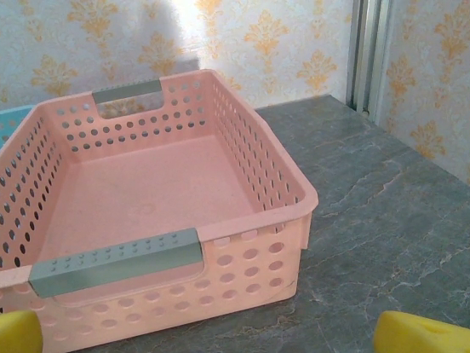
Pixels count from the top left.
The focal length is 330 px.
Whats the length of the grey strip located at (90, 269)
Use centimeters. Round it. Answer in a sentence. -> The true length of the grey strip located at (90, 269), not its pixel size, is 8 cm.
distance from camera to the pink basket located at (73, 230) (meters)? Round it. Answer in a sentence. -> Seen from the camera, the pink basket located at (73, 230) lies at a depth of 0.31 m.
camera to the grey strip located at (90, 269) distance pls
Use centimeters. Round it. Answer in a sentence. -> The range from the camera to the grey strip located at (90, 269) is 15 cm.
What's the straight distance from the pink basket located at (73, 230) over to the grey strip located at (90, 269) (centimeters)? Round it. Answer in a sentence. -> The vector from the pink basket located at (73, 230) to the grey strip located at (90, 269) has a length of 17 cm.
